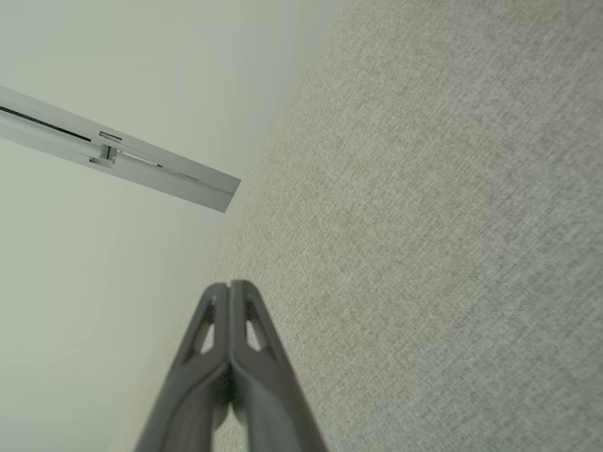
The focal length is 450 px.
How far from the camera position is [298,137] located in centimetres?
34.0

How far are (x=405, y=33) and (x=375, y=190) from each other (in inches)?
3.67

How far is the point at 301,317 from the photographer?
0.837ft

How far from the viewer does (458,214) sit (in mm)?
193

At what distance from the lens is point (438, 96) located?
0.738 feet

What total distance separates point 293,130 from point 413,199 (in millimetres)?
165

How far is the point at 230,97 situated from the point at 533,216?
1.962 ft

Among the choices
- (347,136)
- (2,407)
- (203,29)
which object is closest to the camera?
(347,136)

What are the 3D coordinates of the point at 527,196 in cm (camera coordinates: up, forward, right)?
(1.0, 17.1, 7.6)

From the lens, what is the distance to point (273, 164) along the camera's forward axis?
0.369m

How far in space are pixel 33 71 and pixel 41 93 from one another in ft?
0.105

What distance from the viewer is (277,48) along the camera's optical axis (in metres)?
0.680

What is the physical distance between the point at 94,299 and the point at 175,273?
0.176m

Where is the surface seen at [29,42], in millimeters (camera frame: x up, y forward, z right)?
(260, 580, -378)

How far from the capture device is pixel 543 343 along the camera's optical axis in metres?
0.151

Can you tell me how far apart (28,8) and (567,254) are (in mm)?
677

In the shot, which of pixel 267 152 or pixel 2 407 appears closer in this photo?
pixel 267 152

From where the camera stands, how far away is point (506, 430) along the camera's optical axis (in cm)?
15.1

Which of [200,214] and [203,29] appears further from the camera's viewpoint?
[200,214]

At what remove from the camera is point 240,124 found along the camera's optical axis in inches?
28.61

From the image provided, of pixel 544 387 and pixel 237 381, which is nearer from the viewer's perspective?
pixel 237 381

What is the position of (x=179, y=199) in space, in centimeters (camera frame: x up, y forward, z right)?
(4.7, 77.0, -21.5)

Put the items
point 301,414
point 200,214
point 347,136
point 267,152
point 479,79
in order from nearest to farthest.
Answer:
point 301,414 → point 479,79 → point 347,136 → point 267,152 → point 200,214
